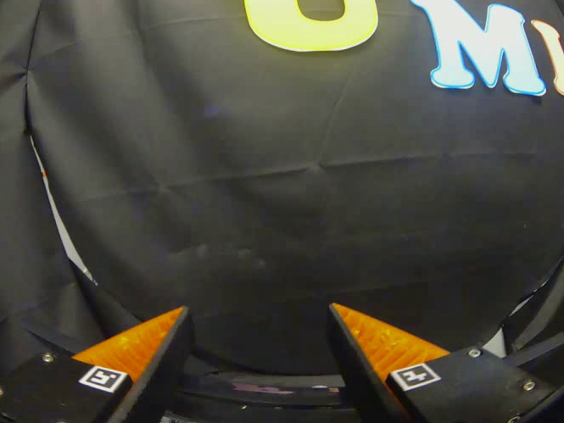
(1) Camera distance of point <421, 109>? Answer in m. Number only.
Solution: 0.517
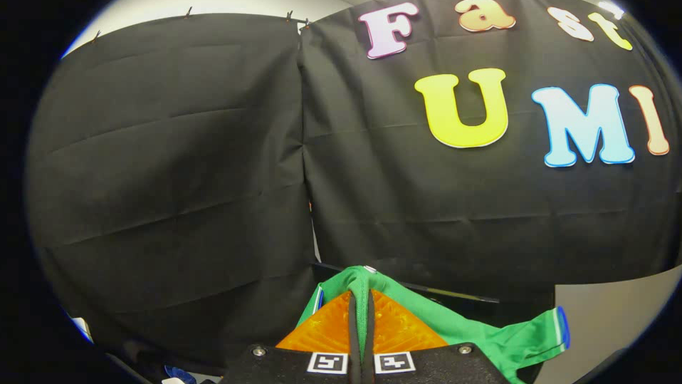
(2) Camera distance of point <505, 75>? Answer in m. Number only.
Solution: 0.546
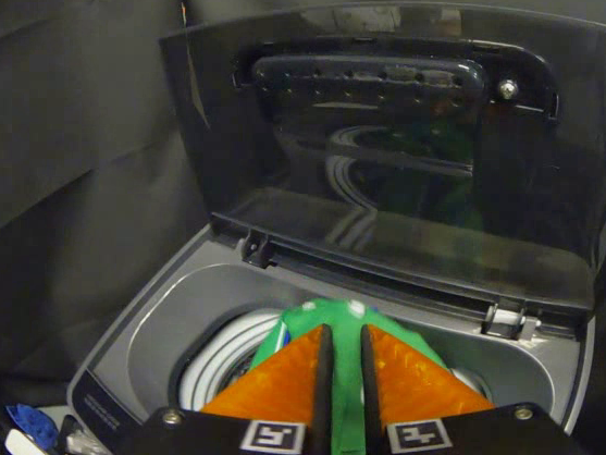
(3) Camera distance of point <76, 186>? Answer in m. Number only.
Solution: 0.618
